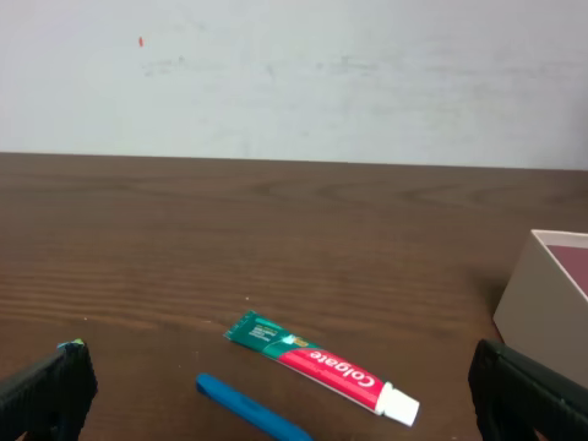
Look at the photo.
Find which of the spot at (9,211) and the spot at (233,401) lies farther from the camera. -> The spot at (9,211)
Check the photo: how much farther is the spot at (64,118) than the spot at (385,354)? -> About 10.5 inches
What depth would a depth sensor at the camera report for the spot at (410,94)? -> About 22.4 inches
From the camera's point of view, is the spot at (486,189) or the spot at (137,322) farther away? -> The spot at (486,189)
